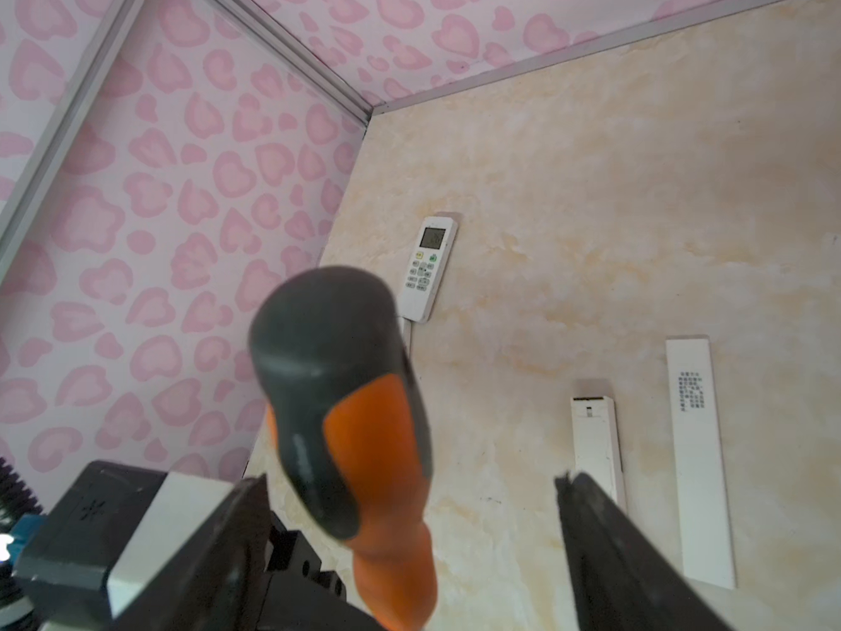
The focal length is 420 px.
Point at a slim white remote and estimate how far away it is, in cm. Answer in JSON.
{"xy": [435, 237], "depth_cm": 54.6}
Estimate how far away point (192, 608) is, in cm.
6.3
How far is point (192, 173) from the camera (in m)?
0.677
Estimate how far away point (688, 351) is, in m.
0.328
